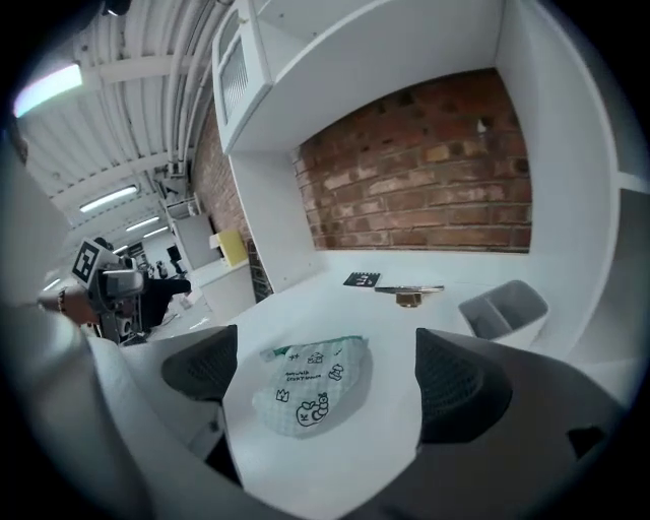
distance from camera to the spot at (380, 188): 0.451 m.
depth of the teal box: No teal box in view.
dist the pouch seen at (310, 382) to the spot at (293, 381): 0.024 m.
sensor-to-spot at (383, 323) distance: 0.285 m.
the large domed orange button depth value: Can't see any large domed orange button.
